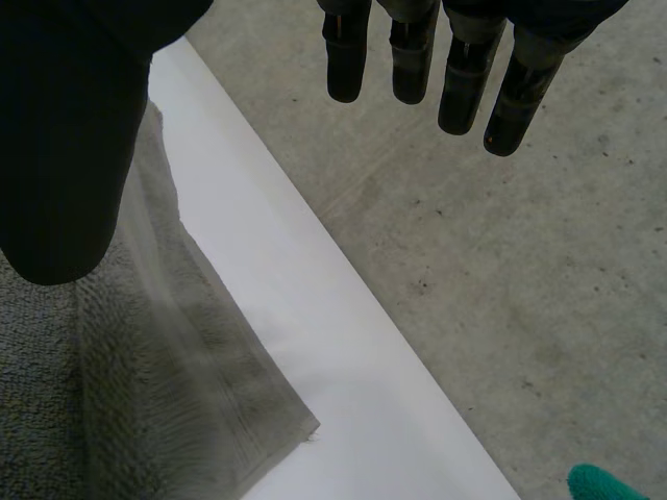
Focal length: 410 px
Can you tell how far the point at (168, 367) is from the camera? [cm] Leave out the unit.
22.0
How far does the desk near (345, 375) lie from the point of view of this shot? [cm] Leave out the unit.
39.6
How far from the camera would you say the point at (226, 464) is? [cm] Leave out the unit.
21.6
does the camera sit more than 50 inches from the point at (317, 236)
No.
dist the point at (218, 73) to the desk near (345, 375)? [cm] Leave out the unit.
72.1
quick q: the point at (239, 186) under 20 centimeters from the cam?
No.
